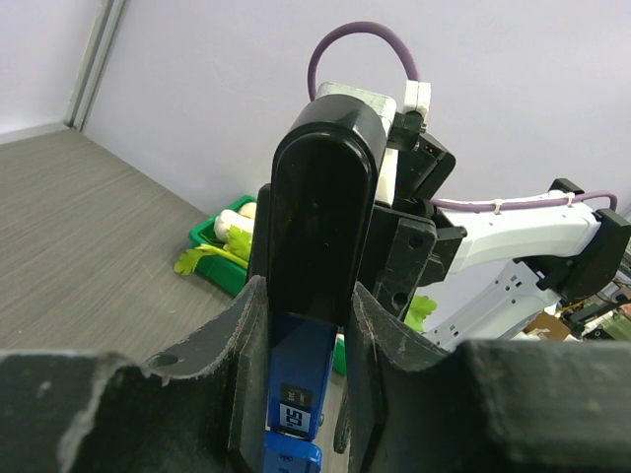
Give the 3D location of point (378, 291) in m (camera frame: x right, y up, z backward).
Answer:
(0.036, -0.031, -0.228)

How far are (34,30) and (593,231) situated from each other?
0.823 metres

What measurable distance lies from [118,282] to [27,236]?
0.132 m

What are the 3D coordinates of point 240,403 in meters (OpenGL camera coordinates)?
(-0.015, -0.032, -0.075)

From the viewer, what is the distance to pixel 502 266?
82.2 cm

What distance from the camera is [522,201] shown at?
1.320 ft

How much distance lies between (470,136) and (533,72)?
14.0 centimetres

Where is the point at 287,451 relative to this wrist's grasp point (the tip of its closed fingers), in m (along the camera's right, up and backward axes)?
(-0.009, -0.072, -0.014)

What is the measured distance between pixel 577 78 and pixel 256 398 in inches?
30.51

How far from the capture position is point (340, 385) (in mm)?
642

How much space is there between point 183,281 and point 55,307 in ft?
0.619

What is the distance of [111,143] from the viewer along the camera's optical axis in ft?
2.704

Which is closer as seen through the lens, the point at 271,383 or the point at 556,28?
the point at 271,383

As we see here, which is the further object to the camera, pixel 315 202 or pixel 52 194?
pixel 52 194

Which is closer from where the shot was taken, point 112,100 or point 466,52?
point 466,52

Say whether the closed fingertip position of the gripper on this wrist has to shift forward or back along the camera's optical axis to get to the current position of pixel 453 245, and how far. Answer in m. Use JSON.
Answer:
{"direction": "forward", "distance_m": 0.193}

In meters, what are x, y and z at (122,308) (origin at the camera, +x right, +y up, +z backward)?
(-0.260, -0.094, -0.516)

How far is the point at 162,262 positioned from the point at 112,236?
3.32 inches

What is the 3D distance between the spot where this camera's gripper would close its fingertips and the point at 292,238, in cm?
4.7

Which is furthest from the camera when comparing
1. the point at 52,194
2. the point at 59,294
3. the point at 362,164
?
the point at 52,194

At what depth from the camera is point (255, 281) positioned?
0.135 meters

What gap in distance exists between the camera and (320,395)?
0.488ft

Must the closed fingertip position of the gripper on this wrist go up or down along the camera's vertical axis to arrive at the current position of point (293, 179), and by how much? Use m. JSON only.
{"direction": "up", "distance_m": 0.033}

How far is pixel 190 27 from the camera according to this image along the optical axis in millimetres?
710

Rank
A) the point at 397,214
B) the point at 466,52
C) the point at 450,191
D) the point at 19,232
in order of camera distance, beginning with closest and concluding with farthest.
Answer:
the point at 397,214
the point at 19,232
the point at 466,52
the point at 450,191

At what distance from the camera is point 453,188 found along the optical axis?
757mm

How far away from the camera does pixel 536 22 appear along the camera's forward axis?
622mm
